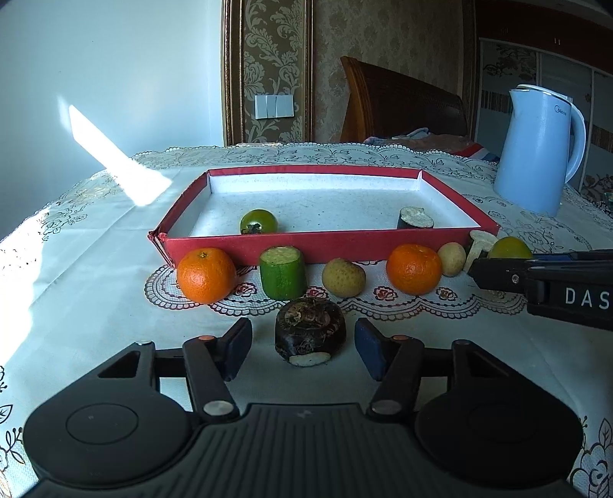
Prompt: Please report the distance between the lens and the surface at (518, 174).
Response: ~39.0 centimeters

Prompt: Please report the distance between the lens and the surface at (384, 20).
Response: ~118.1 centimeters

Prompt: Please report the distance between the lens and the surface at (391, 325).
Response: ~18.1 centimeters

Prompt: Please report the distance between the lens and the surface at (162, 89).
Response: ~71.4 centimeters

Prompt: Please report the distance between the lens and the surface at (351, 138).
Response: ~127.4 centimeters

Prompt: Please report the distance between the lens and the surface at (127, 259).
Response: ~23.9 centimeters

